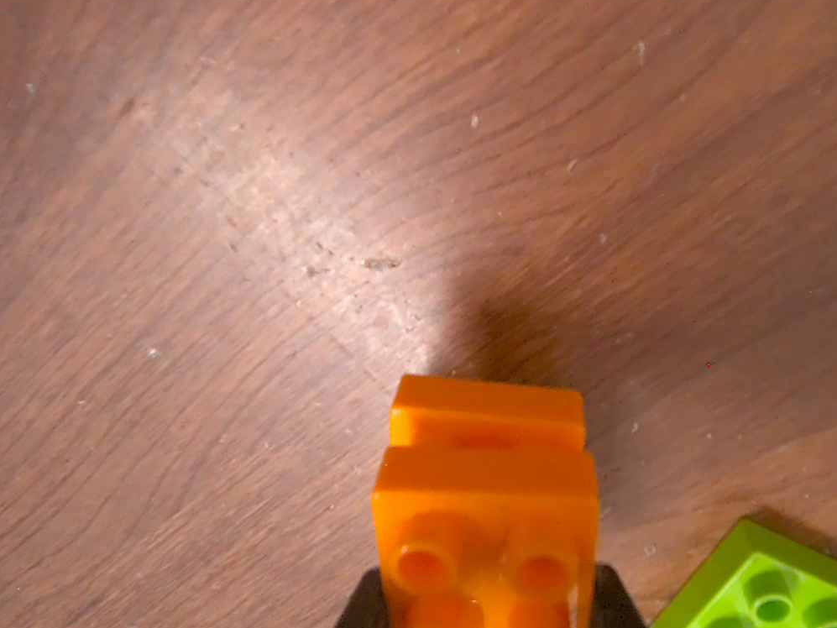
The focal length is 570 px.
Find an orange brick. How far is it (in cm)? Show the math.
Pixel: (486, 510)
Edges: (385, 583), (590, 596)
Apparent size = sqrt((590 - 385)**2 + (596 - 583)**2) = 205 px
Actual size ~ 3.0 cm
Distance from the camera = focal length * actual size / apparent size = 570 * 3.0 / 205 = 8.3 cm
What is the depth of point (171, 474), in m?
0.14
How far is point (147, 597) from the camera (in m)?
0.16
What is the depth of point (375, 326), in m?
0.12
